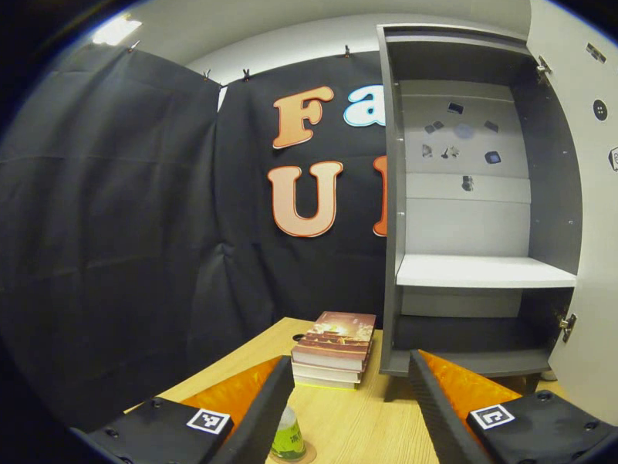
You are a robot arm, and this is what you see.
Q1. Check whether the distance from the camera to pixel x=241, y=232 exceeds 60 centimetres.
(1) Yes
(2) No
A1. 1

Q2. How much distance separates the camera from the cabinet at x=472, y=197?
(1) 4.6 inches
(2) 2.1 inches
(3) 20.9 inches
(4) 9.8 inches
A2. 3

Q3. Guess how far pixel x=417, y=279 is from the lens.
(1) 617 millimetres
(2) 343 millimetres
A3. 2

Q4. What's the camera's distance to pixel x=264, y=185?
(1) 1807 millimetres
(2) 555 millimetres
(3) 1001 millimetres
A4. 3

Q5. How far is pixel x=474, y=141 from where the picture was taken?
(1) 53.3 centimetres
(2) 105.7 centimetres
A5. 1

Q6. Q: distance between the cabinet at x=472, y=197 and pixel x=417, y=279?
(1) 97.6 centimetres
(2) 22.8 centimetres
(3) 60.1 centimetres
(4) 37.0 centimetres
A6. 4

